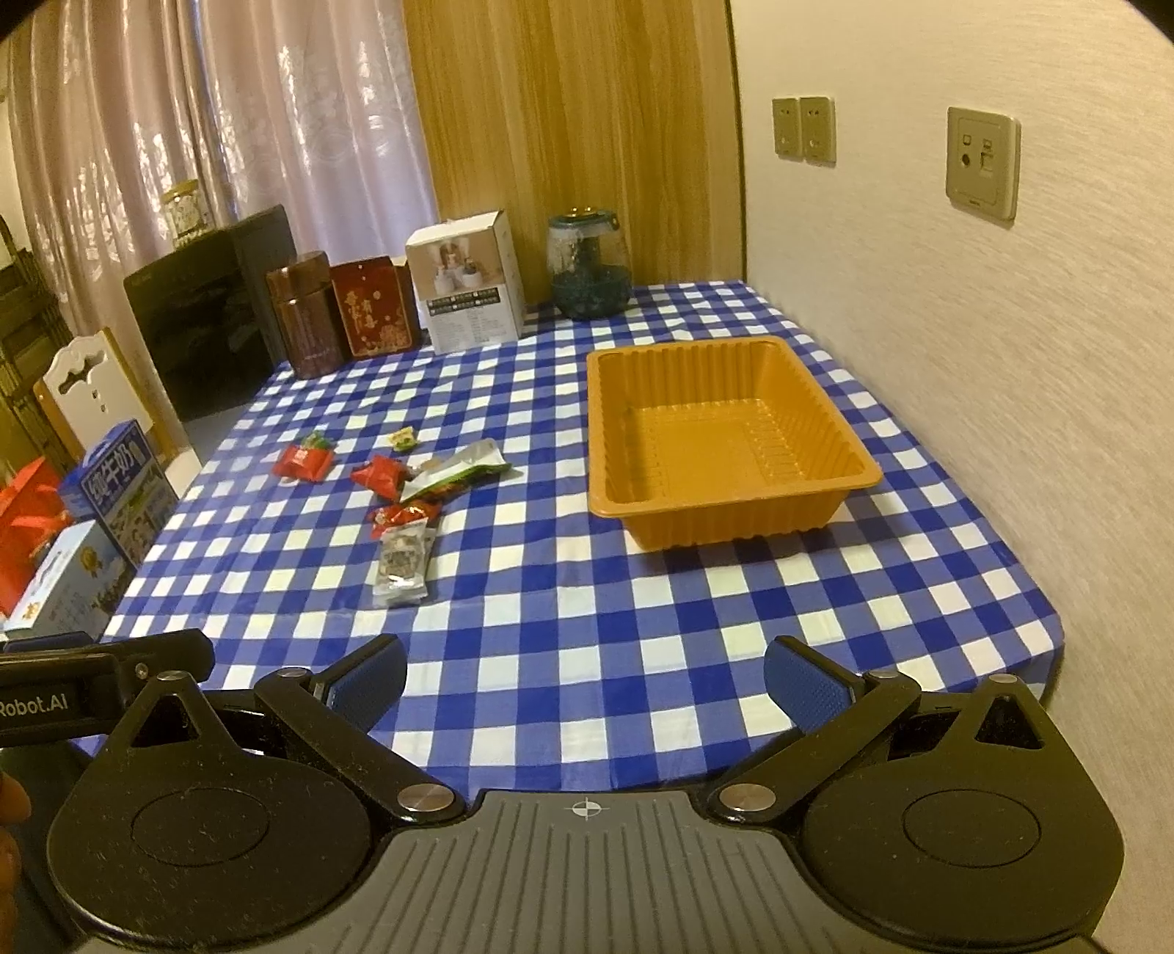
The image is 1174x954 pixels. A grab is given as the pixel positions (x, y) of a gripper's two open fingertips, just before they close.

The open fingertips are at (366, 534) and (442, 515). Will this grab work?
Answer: Yes

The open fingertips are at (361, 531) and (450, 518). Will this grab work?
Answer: Yes

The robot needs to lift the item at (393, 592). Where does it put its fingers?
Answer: [[364, 536], [444, 518]]

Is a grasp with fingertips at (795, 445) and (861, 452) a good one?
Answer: Yes

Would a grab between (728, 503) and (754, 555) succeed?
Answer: No

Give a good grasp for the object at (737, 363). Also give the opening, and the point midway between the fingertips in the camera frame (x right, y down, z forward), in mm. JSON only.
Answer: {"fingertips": [[576, 421], [622, 421]], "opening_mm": 45, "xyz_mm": [14, -81, 517]}

